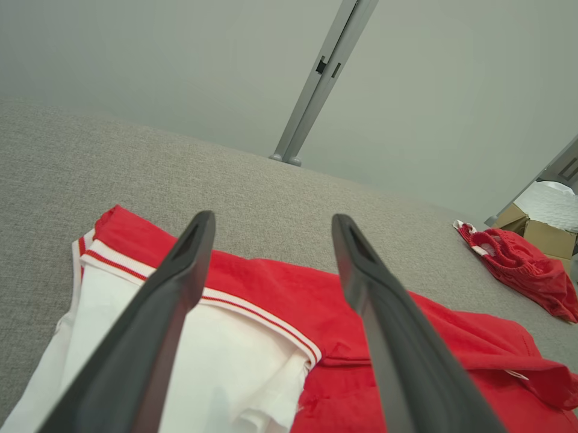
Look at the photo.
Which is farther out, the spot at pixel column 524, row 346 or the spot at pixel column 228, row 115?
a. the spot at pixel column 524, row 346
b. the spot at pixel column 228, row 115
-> b
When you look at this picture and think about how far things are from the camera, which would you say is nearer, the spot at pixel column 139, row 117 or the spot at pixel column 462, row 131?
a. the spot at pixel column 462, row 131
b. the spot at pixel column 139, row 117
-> b
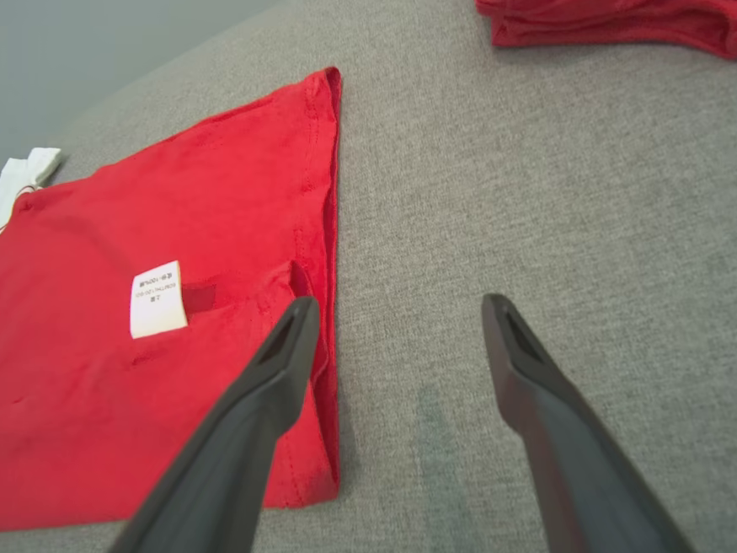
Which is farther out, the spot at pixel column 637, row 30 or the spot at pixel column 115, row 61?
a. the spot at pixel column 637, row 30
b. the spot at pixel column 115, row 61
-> b
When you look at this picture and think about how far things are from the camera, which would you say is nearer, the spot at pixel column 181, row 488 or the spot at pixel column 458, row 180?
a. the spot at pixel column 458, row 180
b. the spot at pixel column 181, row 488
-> b
